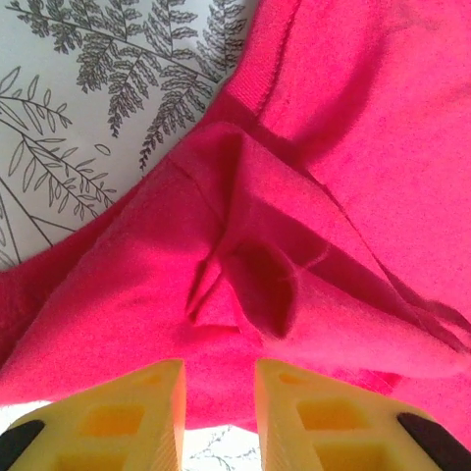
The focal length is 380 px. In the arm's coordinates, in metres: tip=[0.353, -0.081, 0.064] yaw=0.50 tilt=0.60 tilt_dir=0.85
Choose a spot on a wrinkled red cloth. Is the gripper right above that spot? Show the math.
Wrinkled red cloth: pixel (331, 230)
Where the gripper would land: (152, 314)
Offset right in the picture ≈ 0.074 m
Offset up in the picture ≈ 0.021 m
Picture right, in the arm's axes = (cos(yaw), sin(yaw)) = (cos(0.50), sin(0.50)) = (0.878, 0.479)
Picture up, in the arm's axes = (-sin(yaw), cos(yaw)) = (-0.479, 0.878)
Move = offset right · picture right + offset up · picture up = 0.074 · (0.878, 0.479) + 0.021 · (-0.479, 0.878) = (0.055, 0.054) m
Goal = tip + move = (0.353, -0.081) + (0.055, 0.054) = (0.408, -0.027) m
Length of the move = √(0.055² + 0.054²) = 0.077 m
Lined up (within 0.02 m)? 0.077 ≥ 0.02, so no
